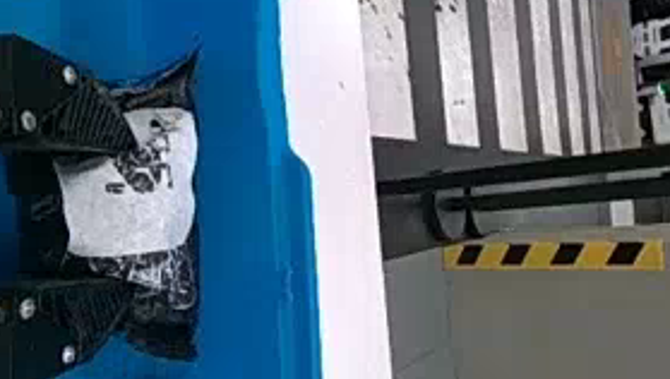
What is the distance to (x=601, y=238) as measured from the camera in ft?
6.617

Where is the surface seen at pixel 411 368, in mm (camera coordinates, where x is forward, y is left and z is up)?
(1959, -287, -676)

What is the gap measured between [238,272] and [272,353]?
0.035 metres

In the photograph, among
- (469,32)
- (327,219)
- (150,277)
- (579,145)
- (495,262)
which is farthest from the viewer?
(579,145)

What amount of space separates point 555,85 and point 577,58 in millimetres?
1021

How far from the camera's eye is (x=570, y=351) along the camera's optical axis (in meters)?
1.981

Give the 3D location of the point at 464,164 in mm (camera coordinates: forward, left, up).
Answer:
(2579, -621, 119)

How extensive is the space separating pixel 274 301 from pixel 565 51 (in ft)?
16.451

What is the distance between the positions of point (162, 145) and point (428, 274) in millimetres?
2035

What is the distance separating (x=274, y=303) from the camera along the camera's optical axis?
201mm

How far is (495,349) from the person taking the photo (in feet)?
7.035

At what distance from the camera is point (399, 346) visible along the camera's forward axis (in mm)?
1907

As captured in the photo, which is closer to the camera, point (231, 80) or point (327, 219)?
point (231, 80)

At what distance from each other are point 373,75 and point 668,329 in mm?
1328

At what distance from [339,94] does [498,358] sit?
6.671 feet

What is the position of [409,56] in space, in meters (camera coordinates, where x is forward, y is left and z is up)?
(2.194, -0.301, 0.546)

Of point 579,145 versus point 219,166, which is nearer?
point 219,166

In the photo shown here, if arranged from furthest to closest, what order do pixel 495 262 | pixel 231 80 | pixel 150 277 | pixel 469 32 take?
pixel 469 32 > pixel 495 262 > pixel 231 80 > pixel 150 277

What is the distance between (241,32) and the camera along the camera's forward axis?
21.2cm

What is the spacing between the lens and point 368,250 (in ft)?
1.273

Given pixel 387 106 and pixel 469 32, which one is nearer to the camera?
pixel 387 106

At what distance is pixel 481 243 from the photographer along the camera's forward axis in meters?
2.228

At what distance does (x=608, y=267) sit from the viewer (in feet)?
6.236
